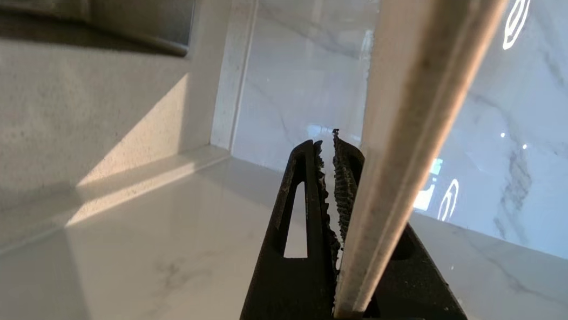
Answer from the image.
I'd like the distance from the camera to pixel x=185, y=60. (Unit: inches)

Approximately 21.6 inches.

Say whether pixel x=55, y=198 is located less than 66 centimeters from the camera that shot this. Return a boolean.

true

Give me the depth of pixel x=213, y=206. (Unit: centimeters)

Maybe 47.0 centimeters.

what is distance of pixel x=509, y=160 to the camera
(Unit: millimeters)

About 533 millimeters.

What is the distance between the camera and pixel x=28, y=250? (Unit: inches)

Approximately 12.7 inches.

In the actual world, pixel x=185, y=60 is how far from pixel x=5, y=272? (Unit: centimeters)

About 36.5 centimeters, straight-line.

